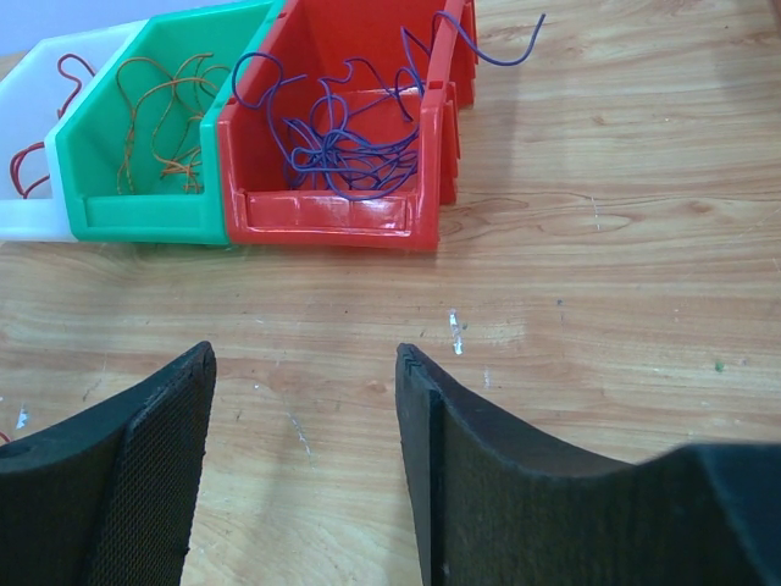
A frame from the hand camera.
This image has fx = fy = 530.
Forward gap along the gripper's axis between gripper tips and the green plastic bin at (169,214)? Answer in meters. No need to be exact. Digits only.
0.16
Can you confirm the jaws are lined up with the red plastic bin at (326,31) to within 0.02 metres?
No.
The white plastic bin at (10,122) closer than 0.5 metres to the fingertips?
Yes.
what's the forward distance to the red plastic bin at (326,31) from the fingertips along the gripper's axis
Answer in meters. No need to be exact. Digits only.
0.28
